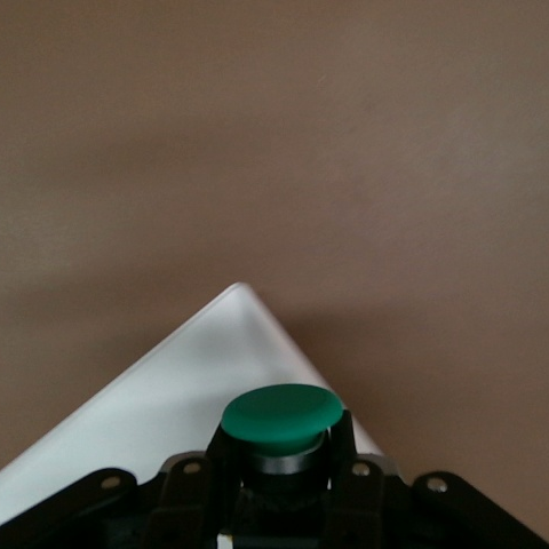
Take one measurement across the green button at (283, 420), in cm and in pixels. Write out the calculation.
True size ≈ 3.6 cm
Endpoints: (222, 420), (337, 420)
Size in the image = 337 - 222 = 115 px
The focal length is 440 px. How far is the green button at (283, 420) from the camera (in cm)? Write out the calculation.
Depth = focal length · true size / size in the image = 440 · 3.6 / 115 = 13.8 cm
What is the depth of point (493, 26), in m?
0.326
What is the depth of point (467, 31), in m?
0.328
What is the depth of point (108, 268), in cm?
35.5
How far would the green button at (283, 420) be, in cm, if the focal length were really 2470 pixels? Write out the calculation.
Depth = focal length · true size / size in the image = 2470 · 3.6 / 115 = 77.3 cm
